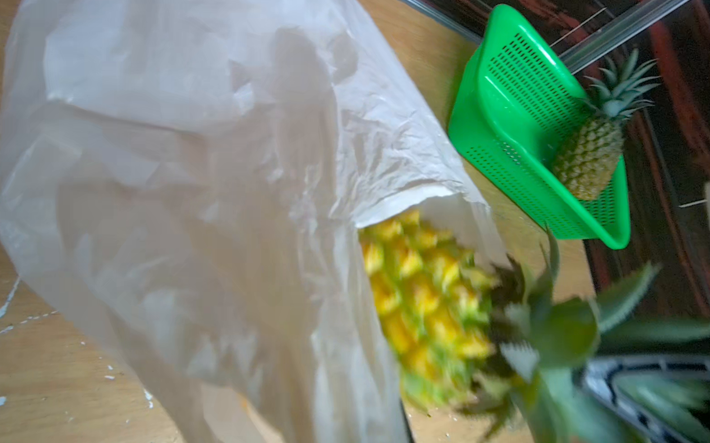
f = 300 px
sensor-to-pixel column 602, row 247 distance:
58.9 cm.
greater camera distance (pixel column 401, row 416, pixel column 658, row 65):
Pixel column 658, row 65.
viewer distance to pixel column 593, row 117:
49.2 cm.
